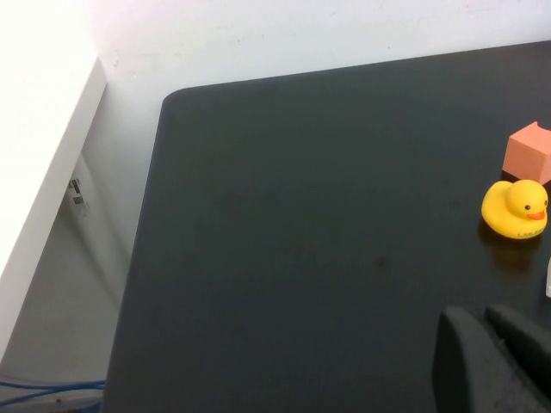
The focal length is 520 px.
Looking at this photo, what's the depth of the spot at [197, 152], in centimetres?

55 cm

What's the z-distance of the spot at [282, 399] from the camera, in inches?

13 in

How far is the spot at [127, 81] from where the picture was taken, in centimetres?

66 cm

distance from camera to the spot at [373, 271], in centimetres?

40 cm

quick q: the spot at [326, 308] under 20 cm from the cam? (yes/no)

No

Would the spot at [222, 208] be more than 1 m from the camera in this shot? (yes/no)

No

